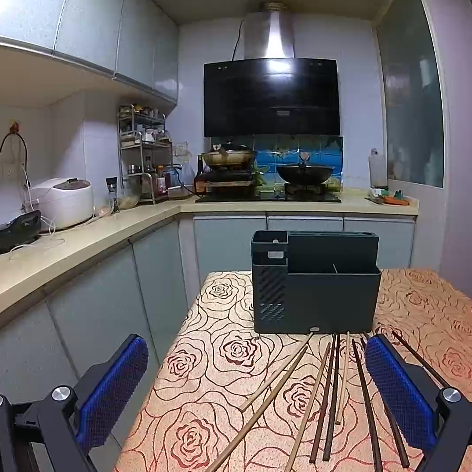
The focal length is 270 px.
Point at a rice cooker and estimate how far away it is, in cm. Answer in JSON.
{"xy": [65, 201], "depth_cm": 87.2}
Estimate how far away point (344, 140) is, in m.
1.589
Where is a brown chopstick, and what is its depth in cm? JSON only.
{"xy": [324, 402], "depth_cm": 30.1}
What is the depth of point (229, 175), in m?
1.372
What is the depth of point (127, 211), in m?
1.239
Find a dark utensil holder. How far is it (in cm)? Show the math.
Location: (312, 281)
Opposite edges: (252, 282), (379, 282)
Size in the image = 379 - 252 = 127 px
Real size: about 20.7 cm
Depth = focal length * real size / size in the image = 270 * 20.7 / 127 = 44.0 cm
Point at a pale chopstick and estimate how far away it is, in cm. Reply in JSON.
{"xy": [268, 382], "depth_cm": 34.6}
